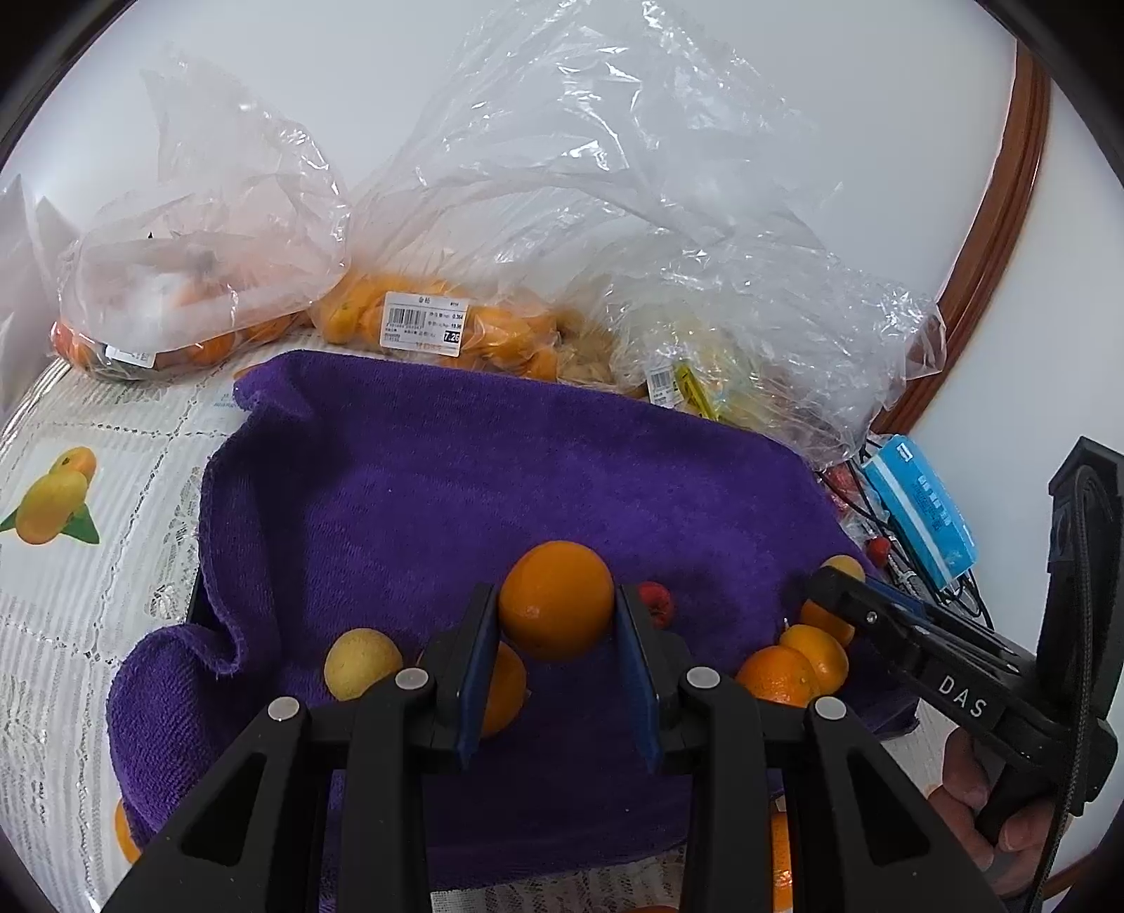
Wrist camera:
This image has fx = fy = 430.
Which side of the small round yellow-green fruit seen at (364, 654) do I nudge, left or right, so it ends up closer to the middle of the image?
left
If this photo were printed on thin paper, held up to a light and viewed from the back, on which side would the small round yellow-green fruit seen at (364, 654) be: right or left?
right
